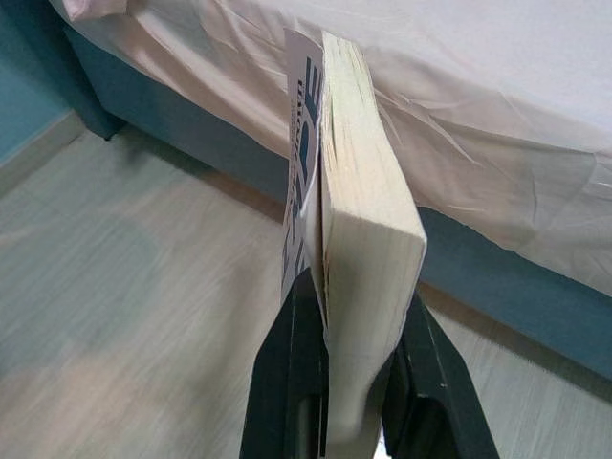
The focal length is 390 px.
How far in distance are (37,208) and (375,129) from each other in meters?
0.959

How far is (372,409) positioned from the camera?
0.257ft

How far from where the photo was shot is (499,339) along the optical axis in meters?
0.713

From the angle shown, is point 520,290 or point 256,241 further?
point 256,241

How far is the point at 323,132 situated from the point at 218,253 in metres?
0.731

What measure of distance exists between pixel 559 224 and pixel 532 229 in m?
0.026

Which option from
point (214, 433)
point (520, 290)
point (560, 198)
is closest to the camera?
point (560, 198)

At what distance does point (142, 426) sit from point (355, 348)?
27.15 inches

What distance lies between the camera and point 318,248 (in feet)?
0.249

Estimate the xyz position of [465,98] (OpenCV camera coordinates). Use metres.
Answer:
(0.154, -0.125, 0.379)

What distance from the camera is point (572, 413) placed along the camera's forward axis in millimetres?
653

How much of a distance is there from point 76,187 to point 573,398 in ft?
3.514

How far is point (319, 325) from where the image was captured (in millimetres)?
74

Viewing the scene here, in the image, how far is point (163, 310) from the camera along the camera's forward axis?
729 mm

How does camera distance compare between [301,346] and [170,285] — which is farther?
[170,285]

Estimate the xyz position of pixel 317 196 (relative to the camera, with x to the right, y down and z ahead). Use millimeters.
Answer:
(2, -6, 81)

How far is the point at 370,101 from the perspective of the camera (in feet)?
0.375

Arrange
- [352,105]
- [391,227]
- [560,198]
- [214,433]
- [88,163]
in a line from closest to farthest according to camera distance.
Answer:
1. [391,227]
2. [352,105]
3. [560,198]
4. [214,433]
5. [88,163]

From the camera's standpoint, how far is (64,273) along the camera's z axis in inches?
30.22

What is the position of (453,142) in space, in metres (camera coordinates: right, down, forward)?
(0.152, -0.087, 0.403)

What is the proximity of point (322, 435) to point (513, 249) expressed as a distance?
17.95 inches

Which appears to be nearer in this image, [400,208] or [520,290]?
[400,208]

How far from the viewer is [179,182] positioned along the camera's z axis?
2.911ft
